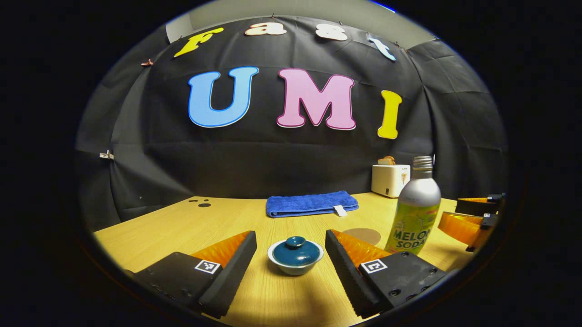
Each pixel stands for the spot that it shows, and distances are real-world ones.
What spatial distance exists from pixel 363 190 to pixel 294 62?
2.784 ft

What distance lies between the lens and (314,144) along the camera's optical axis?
2.104 feet

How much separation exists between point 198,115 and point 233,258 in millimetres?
661

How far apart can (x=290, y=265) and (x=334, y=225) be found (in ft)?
0.852

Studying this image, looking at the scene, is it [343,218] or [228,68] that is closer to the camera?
[343,218]

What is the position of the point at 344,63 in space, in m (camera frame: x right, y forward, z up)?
(0.289, 0.543, 0.612)

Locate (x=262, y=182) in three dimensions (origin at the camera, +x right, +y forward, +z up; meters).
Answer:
(-0.128, 0.658, -0.087)

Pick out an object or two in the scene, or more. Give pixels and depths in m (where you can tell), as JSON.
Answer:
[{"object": "white toaster", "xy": [390, 179], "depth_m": 0.556}, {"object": "small white teacup", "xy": [295, 269], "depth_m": 0.148}, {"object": "folded blue towel", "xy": [311, 203], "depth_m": 0.535}, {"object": "round brown coaster", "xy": [362, 235], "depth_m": 0.271}, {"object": "table", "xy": [182, 227], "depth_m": 0.299}, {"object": "green label", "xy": [416, 213]}]

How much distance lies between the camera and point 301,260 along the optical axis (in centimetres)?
15.4

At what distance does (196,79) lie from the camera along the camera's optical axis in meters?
0.466

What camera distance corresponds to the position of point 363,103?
602 millimetres

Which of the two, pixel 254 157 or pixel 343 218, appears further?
pixel 254 157

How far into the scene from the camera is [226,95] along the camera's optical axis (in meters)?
0.523

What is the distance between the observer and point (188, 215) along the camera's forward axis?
1.295ft

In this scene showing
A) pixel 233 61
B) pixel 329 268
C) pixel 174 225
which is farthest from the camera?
pixel 233 61

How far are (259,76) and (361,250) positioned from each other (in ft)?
2.356

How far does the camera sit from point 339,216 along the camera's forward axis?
1.430 ft

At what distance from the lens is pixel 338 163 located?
0.680m
